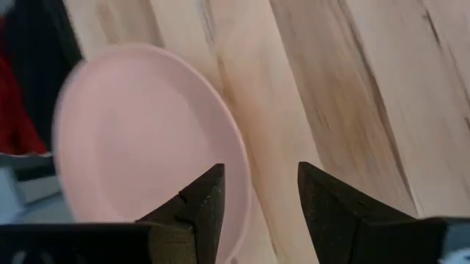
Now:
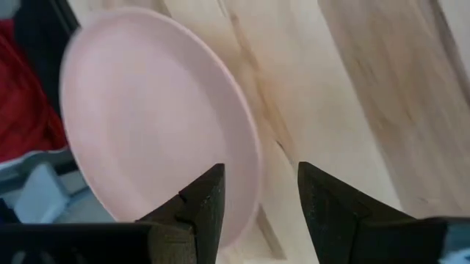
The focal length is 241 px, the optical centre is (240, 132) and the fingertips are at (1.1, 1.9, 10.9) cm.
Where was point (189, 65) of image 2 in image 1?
[179, 90]
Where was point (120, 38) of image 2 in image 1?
[122, 70]
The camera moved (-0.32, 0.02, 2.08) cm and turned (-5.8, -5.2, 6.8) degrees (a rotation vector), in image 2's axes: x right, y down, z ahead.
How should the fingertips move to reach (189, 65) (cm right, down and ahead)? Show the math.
In image 1: (179, 90)
Lens distortion: small
With the camera's turn undone = (179, 90) rotated by (5.8, 5.2, -6.8) degrees = (195, 72)
Parallax in y = 72 - 65 = 7 px, too small to triangulate
Depth ≈ 16.8 cm
Right of the camera = (x - centre x) · depth / focal length = (189 - 240) · 16.8 / 241 = -3.6 cm
Down from the camera = (y - centre y) · depth / focal length = (65 - 132) · 16.8 / 241 = -4.7 cm
From the fingertips = (right, down, depth) - fingertips = (-3.6, -4.7, 16.8) - (1.1, 1.9, 10.9) = (-4.7, -6.6, 5.9) cm
Between the fingers? no
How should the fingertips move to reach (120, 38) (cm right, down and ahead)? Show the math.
In image 1: (122, 70)
Lens distortion: too large to triangulate
Depth ≈ 17.5 cm
Right of the camera = (x - centre x) · depth / focal length = (120 - 240) · 17.5 / 241 = -8.7 cm
Down from the camera = (y - centre y) · depth / focal length = (38 - 132) · 17.5 / 241 = -6.8 cm
From the fingertips = (right, down, depth) - fingertips = (-8.7, -6.8, 17.5) - (1.1, 1.9, 10.9) = (-9.8, -8.7, 6.6) cm
Between the fingers? no
